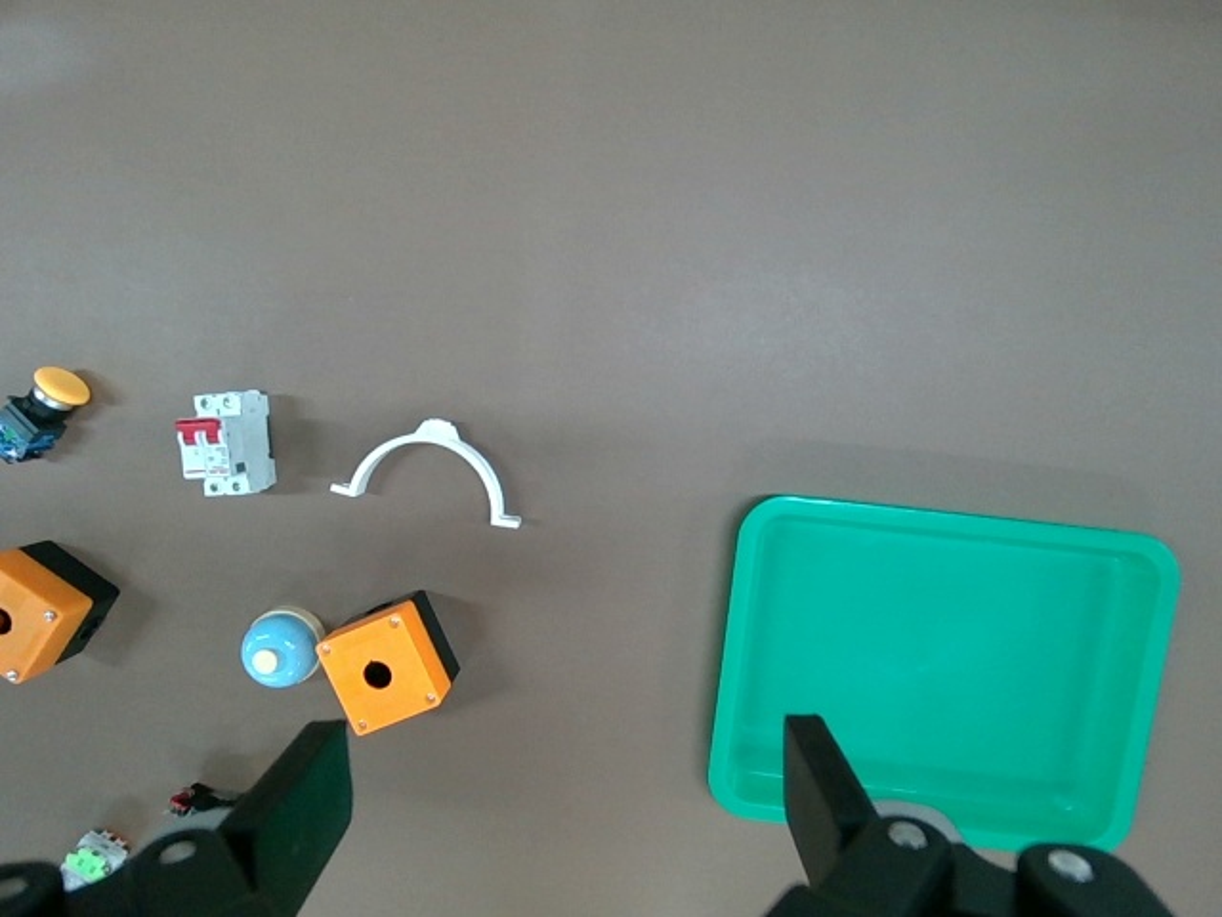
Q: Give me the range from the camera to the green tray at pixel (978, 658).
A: Around 58.9 centimeters.
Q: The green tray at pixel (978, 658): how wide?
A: Around 33.0 centimeters.
